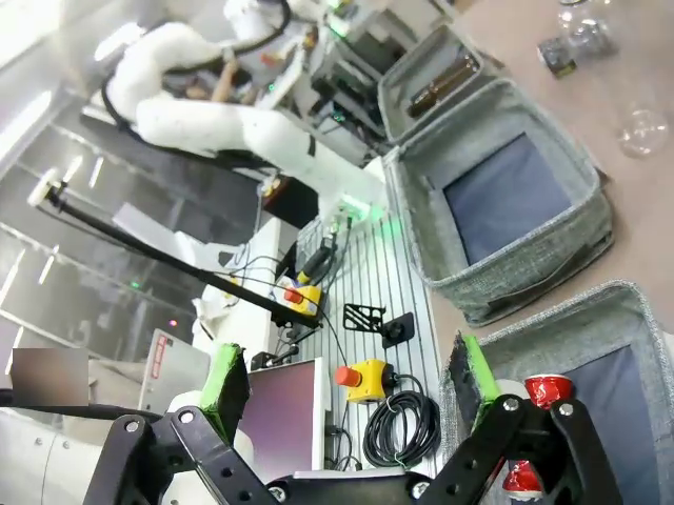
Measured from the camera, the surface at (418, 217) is 0.5 metres away.
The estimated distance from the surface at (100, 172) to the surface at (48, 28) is 1.9 metres.
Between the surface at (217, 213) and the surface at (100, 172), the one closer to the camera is the surface at (100, 172).
